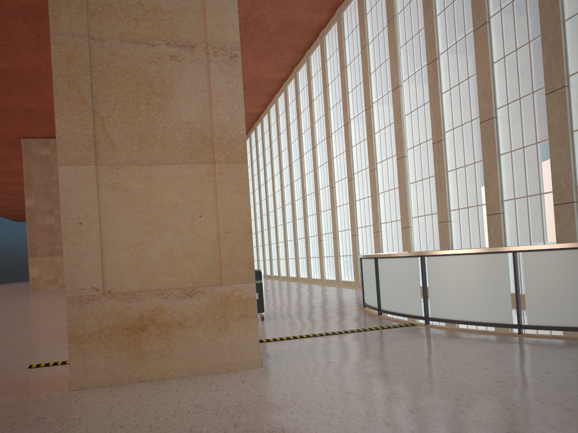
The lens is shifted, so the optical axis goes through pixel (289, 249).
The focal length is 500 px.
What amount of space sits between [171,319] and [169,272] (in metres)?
0.78

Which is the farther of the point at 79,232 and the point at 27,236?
the point at 27,236

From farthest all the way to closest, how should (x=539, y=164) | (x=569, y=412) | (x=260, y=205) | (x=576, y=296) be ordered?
(x=260, y=205), (x=539, y=164), (x=576, y=296), (x=569, y=412)

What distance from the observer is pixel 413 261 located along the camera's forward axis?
12277mm

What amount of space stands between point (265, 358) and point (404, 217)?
1715 centimetres

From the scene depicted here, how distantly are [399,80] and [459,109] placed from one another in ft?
17.4

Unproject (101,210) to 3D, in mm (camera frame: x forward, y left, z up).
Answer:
(7990, 2993, 628)

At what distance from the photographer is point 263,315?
48.6ft

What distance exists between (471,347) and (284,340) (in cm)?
398

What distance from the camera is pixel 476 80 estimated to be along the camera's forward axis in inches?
757

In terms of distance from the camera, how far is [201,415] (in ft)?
19.8

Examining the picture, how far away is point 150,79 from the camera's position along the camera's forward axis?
27.1ft

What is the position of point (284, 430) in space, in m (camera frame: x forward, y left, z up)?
(5.35, 0.05, -1.94)

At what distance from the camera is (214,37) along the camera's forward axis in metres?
8.53

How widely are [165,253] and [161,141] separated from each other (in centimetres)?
187

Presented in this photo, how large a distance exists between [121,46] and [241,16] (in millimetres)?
26179

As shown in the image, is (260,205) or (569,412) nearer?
(569,412)

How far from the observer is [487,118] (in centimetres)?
1850

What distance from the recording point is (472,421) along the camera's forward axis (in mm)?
5247

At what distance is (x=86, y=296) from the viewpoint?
7862mm

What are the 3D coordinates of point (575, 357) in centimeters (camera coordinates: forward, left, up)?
(775, -445, -169)

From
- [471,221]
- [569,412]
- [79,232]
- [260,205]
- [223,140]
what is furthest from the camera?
[260,205]

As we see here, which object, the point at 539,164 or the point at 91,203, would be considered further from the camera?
the point at 539,164
